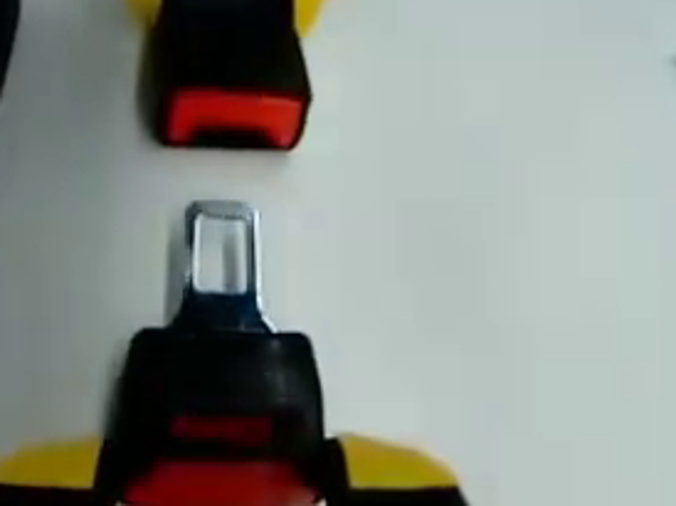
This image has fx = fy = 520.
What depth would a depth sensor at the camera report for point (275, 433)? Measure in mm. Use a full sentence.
From the viewpoint of this photo, point (275, 433) is 115 mm away.
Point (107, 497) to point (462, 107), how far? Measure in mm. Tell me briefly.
The estimated distance from point (462, 107) to point (107, 497) is 207 mm.
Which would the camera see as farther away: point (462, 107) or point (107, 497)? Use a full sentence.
Of point (462, 107) and point (107, 497), the more remote from the camera is point (462, 107).
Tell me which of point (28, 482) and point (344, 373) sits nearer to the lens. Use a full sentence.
Checking point (28, 482) against point (344, 373), the one with less depth is point (28, 482).
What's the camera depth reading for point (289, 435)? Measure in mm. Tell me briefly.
From the lens, point (289, 435) is about 116 mm away.
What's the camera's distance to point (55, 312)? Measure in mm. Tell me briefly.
The picture puts point (55, 312) at a depth of 134 mm.
